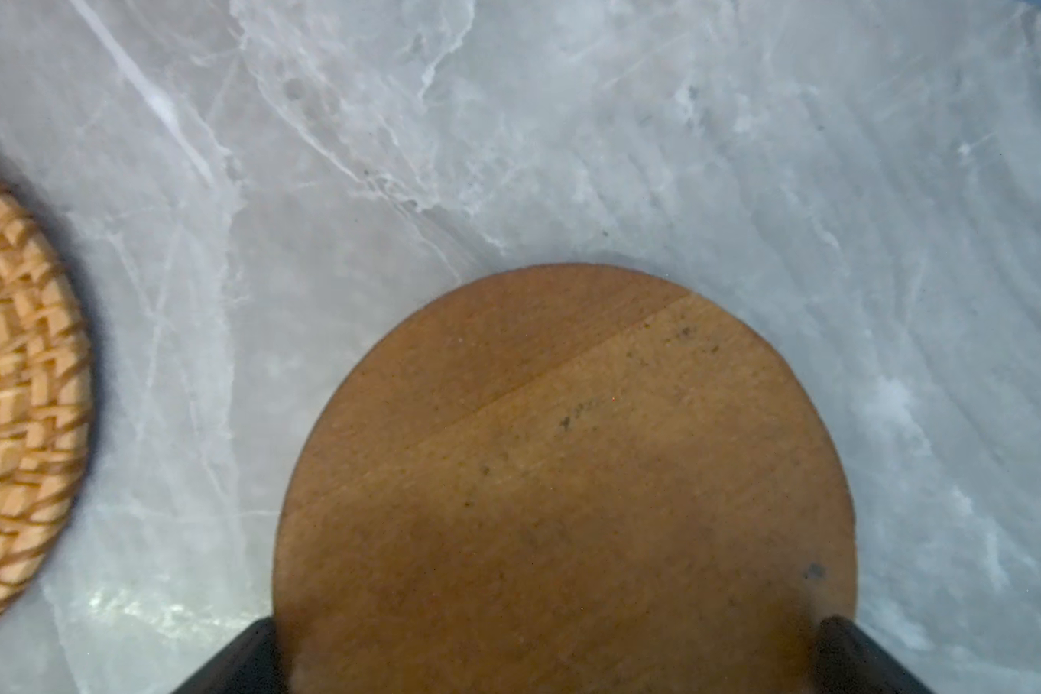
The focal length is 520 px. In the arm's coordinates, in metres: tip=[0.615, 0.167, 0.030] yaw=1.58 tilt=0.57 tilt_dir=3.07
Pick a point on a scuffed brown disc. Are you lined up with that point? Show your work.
Scuffed brown disc: pixel (568, 542)
Spot straight below the gripper: (552, 644)
Offset right in the picture ≈ 0.003 m
Offset up in the picture ≈ 0.019 m
Picture right, in the arm's axes = (cos(yaw), sin(yaw)) = (cos(1.58), sin(1.58)) = (-0.009, 1.000)
Picture up, in the arm's axes = (-sin(yaw), cos(yaw)) = (-1.000, -0.009)
Move = offset right * picture right + offset up * picture up = 0.003 * (-0.009, 1.000) + 0.019 * (-1.000, -0.009) = (-0.019, 0.003) m
Goal = tip + move = (0.615, 0.167) + (-0.019, 0.003) = (0.596, 0.170) m
Distance to move = sqrt((-0.019)^2 + 0.003^2) = 0.019 m
Lined up (within 0.02 m)? 0.019 < 0.02, so yes
